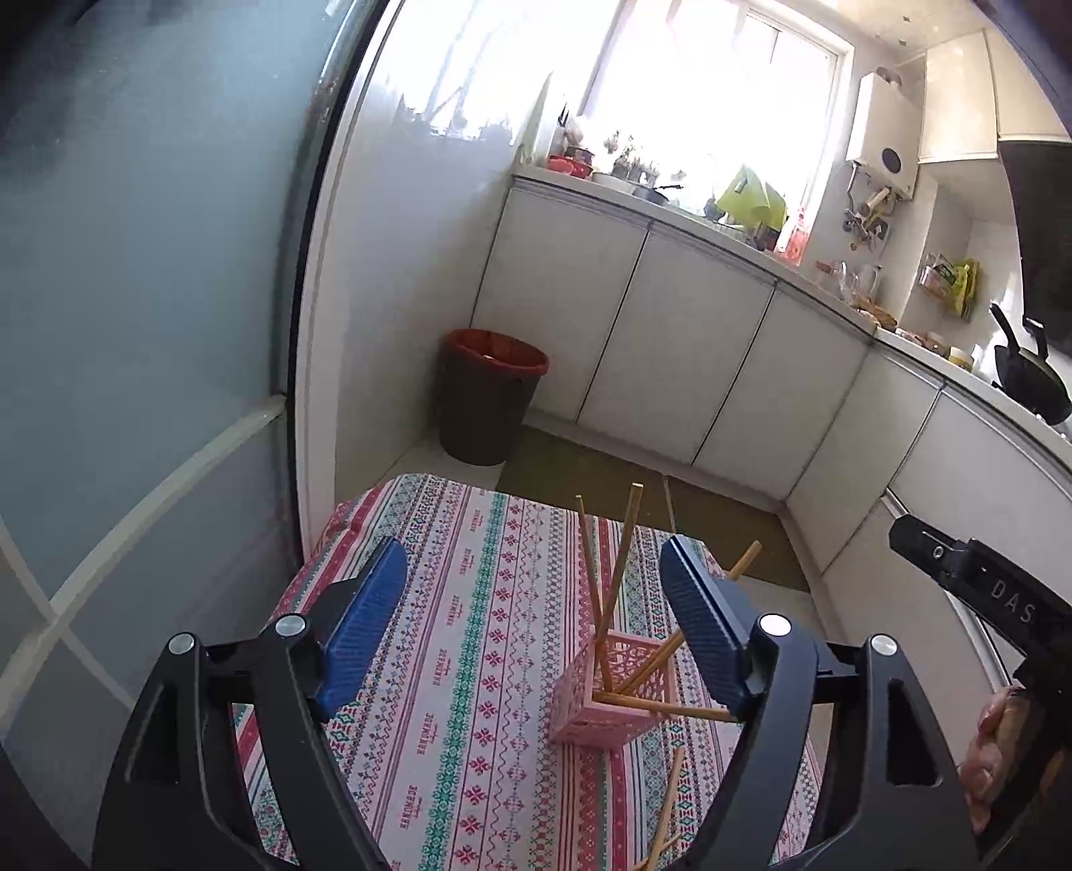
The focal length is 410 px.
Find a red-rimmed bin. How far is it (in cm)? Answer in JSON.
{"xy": [490, 396], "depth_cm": 99.9}
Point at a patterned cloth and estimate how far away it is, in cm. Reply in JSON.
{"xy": [463, 604], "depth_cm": 41.5}
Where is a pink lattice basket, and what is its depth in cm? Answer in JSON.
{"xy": [593, 704], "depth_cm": 25.2}
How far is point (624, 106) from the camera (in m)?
1.313
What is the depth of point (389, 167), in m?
0.452
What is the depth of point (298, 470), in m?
0.345
